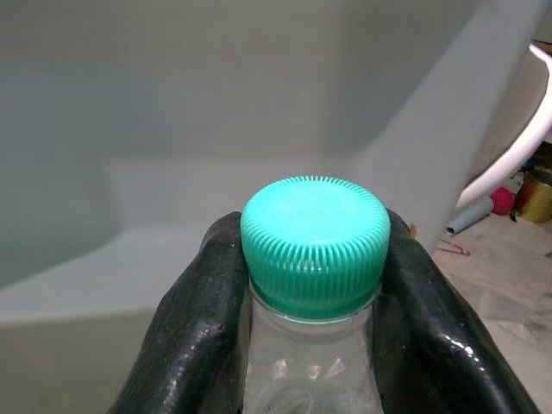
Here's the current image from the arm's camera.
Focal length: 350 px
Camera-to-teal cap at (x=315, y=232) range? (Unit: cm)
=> Around 6.6cm
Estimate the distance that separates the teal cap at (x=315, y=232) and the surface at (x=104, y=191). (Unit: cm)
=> Around 21.6cm
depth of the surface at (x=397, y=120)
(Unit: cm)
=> Around 22.3cm
